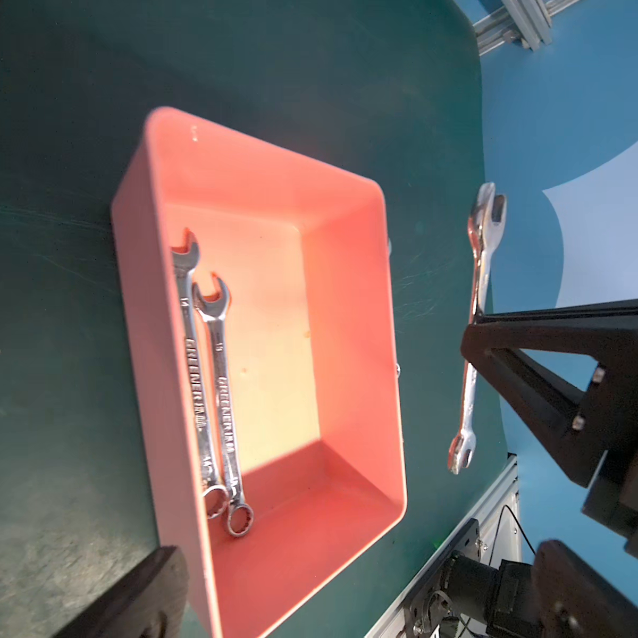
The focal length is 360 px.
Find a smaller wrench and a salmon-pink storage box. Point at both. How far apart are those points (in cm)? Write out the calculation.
Smaller wrench: pixel (185, 260), depth ≈ 22.1 cm
Salmon-pink storage box: pixel (285, 220), depth ≈ 28.1 cm
Gap in the image plane ≈ 6.3 cm
Depth gap = 28.1 - 22.1 = 6.0 cm
Straight-line distance = √(gap in the image plane² + depth gap²) = √(6.3² + 6.0²) = 8.7 cm
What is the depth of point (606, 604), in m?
0.068
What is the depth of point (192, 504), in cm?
15.4
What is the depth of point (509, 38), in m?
0.562
